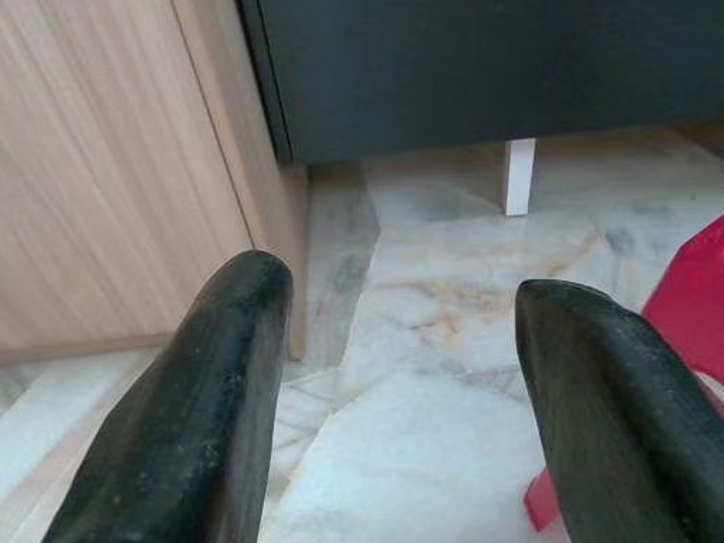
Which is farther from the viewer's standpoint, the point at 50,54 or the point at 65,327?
the point at 65,327

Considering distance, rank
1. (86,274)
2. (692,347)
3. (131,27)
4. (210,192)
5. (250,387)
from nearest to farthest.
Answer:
(250,387) < (692,347) < (131,27) < (210,192) < (86,274)

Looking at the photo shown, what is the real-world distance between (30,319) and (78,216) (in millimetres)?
206

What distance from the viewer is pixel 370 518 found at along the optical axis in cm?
66.2

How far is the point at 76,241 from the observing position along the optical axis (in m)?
0.642

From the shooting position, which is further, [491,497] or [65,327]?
[65,327]

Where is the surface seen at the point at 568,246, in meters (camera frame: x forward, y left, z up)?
(0.928, -0.333, 0.042)

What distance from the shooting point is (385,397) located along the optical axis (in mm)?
771

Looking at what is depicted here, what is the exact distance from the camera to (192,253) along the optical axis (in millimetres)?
664

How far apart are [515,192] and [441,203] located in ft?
0.467

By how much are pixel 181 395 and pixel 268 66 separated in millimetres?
674

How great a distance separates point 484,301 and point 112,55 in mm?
596

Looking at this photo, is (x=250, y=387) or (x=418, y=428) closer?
(x=250, y=387)

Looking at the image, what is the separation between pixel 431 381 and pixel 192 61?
498mm

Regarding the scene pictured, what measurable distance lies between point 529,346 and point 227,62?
537mm

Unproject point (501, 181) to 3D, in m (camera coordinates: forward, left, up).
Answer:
(1.066, -0.260, 0.169)

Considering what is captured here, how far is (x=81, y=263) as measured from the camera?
0.666 metres

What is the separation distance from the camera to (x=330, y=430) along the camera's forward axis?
744 millimetres

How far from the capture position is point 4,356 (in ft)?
2.624

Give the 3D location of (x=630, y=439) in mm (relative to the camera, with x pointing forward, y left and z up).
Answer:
(64, -30, -19)

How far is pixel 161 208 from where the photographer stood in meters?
0.615

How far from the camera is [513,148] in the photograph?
88.7cm

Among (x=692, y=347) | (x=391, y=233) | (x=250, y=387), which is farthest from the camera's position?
(x=391, y=233)
